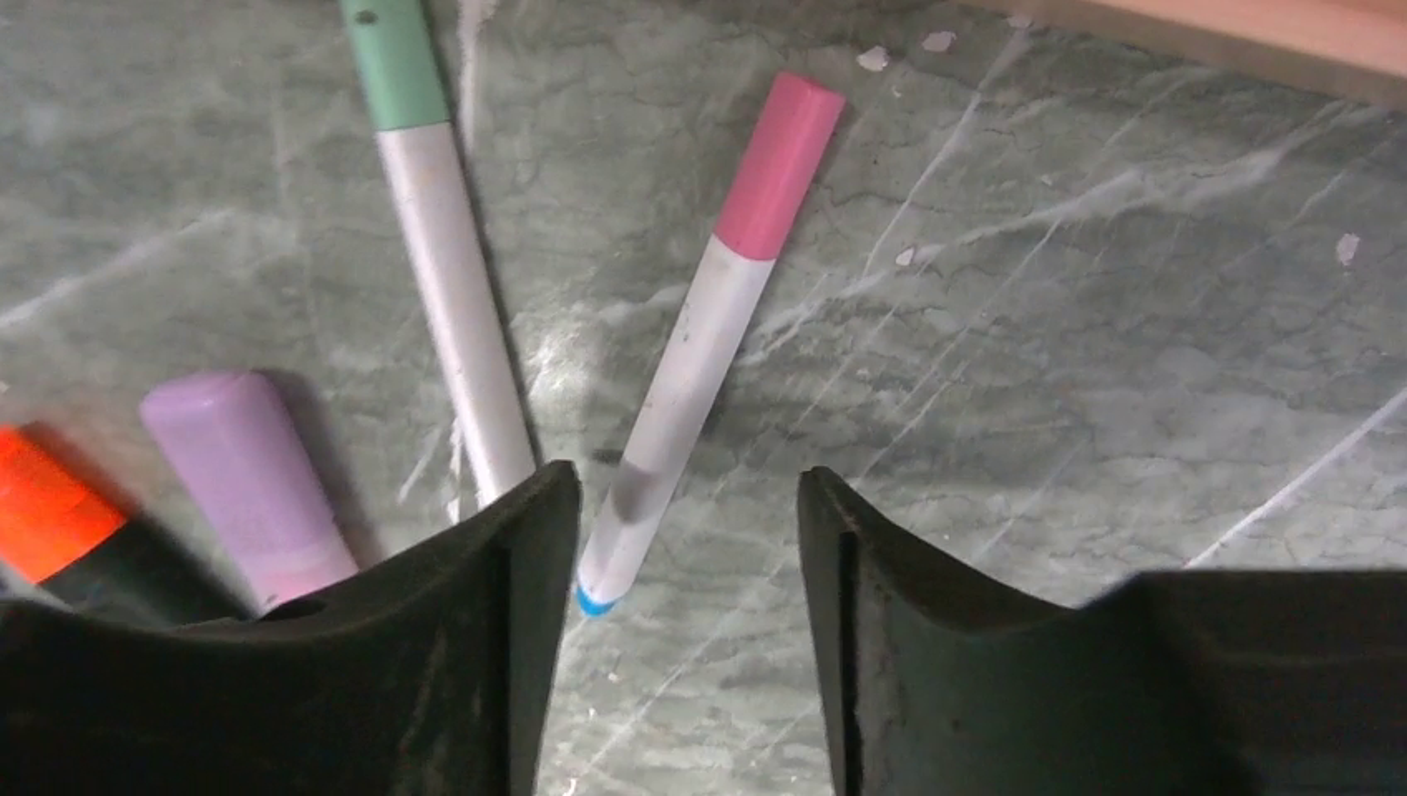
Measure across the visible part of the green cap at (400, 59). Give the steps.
True size ≈ 1.3 cm
Opposite edges: (359, 70), (433, 52)
Size in the image = √((433 − 359)² + (70 − 52)²) = 76 px
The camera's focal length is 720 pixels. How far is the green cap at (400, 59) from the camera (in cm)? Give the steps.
Depth = focal length × true size / size in the image = 720 × 1.3 / 76 = 12.3 cm
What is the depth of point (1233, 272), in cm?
13.3
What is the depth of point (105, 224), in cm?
14.4
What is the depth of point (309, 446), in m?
0.16
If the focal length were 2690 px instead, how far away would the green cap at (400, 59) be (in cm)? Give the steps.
Depth = focal length × true size / size in the image = 2690 × 1.3 / 76 = 46.0 cm
